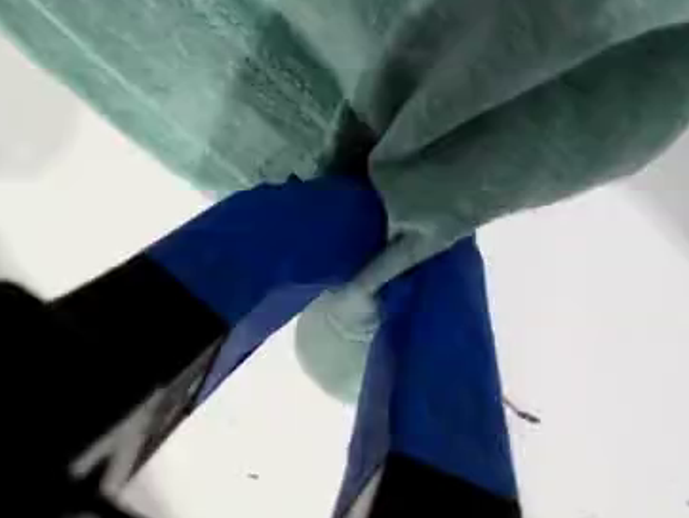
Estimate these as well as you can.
Prompt: Please report the distance between the lens and the spot at (113,229).
a. 455 millimeters
b. 713 millimeters
c. 290 millimeters
Response: c.

Prompt: Which is more close to camera, the spot at (42,174) or the spot at (649,296)?
a. the spot at (649,296)
b. the spot at (42,174)
Response: a.

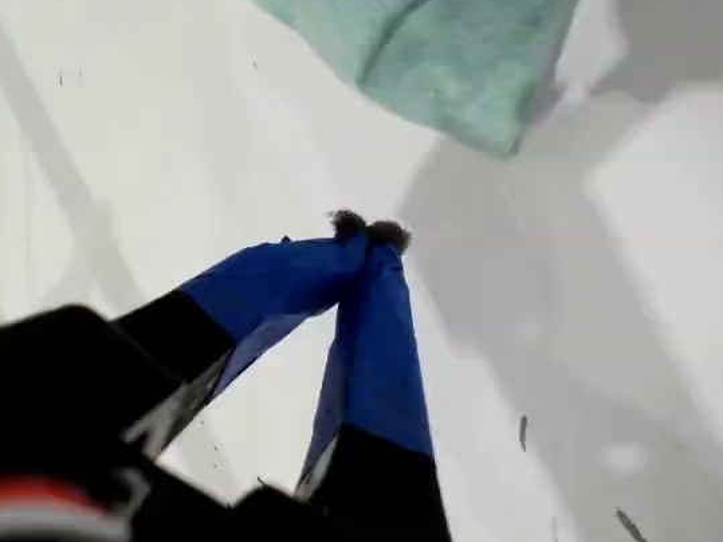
Prompt: Please report the distance between the lens and the spot at (484,299).
a. 116 millimeters
b. 220 millimeters
Response: b.

Prompt: Which is more close to camera, the spot at (43,26) or the spot at (652,454)?
a. the spot at (652,454)
b. the spot at (43,26)
Response: a.

